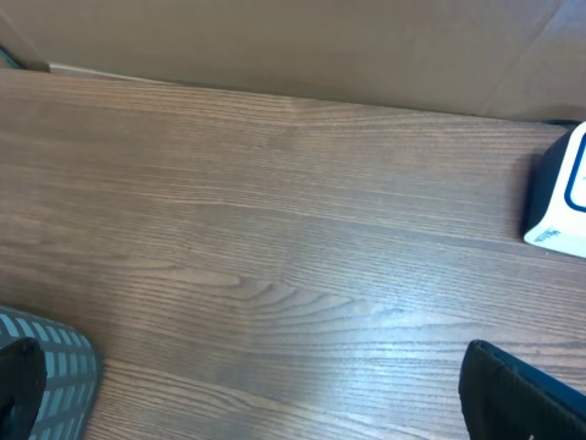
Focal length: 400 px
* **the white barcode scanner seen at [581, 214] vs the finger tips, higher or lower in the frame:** Higher.
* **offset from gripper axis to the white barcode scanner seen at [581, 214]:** Right by 0.330m / down by 0.092m.
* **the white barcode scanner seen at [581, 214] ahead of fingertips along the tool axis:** 0.282m.
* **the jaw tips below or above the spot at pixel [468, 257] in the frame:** Below.
